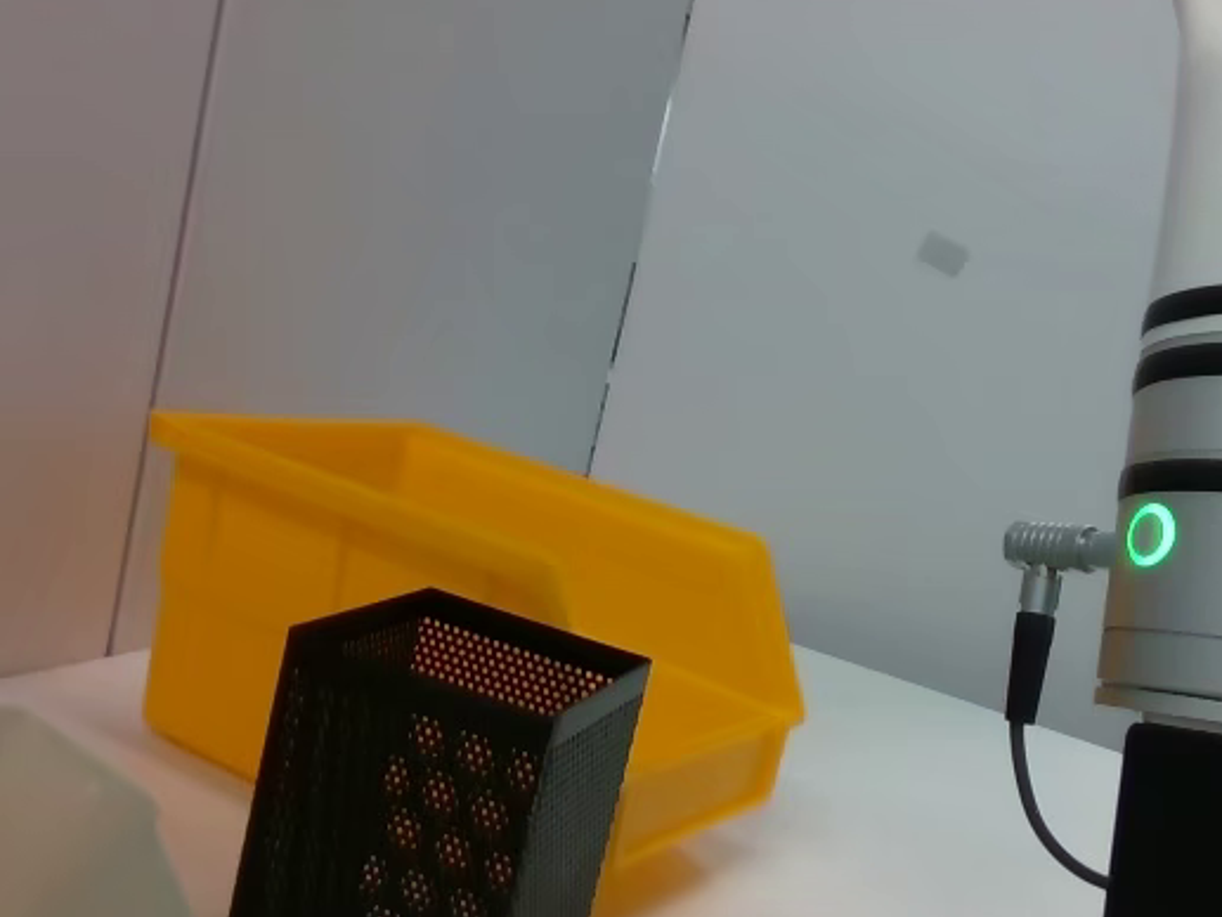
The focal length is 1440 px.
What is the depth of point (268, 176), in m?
0.63
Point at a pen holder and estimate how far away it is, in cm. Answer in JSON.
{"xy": [450, 748], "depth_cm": 34.0}
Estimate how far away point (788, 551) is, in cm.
97.7
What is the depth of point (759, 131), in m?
0.94
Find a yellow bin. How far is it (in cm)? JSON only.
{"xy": [301, 518], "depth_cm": 49.0}
